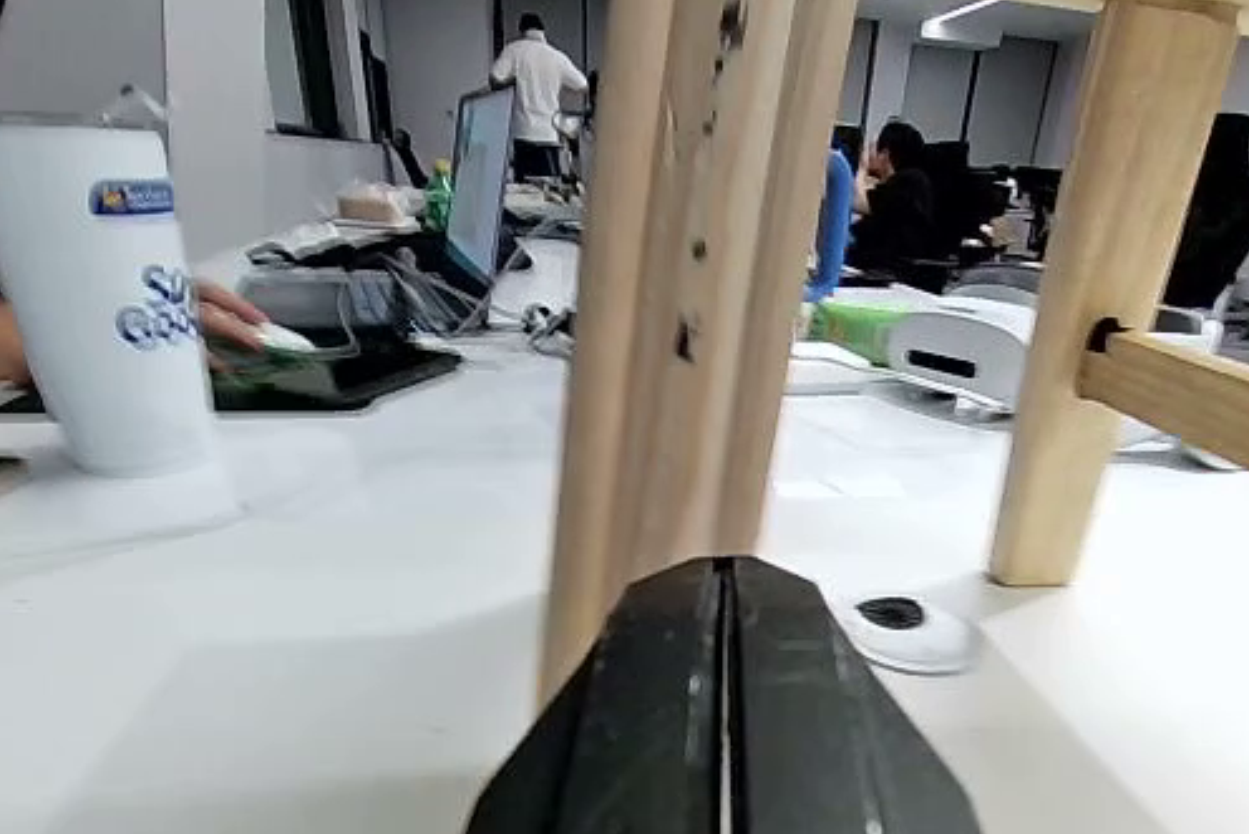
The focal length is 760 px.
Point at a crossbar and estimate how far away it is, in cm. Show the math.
Position in the image: (1217, 396)
Edge pixels: (1199, 451), (1236, 361)
Size in pixels = sqrt((1236 - 1199)^2 + (451 - 361)^2) = 97 px
Actual size ≈ 2.7 cm
Distance from the camera = focal length * actual size / size in pixels = 760 * 2.7 / 97 = 21.2 cm
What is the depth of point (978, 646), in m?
0.291
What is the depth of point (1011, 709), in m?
0.255
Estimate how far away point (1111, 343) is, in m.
0.272
